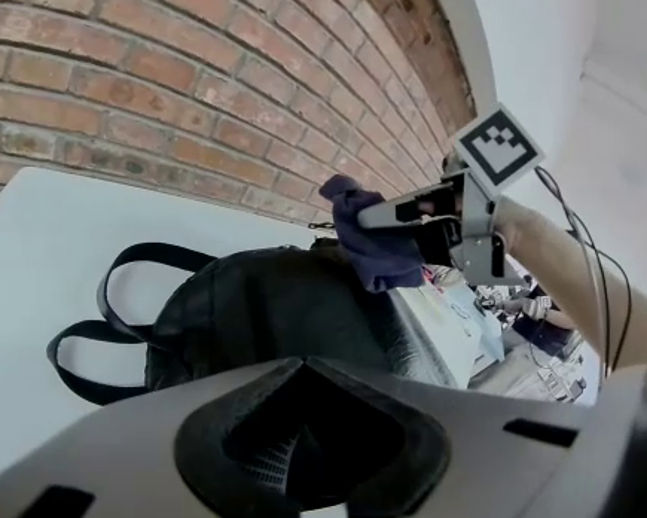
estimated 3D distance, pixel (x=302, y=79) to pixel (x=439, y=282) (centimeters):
95.6
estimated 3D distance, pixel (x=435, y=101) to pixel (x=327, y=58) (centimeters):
42.9
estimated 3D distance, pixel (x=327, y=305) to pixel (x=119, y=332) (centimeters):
21.4
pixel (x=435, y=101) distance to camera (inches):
23.4
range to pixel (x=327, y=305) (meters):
0.244
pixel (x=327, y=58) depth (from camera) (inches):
14.1
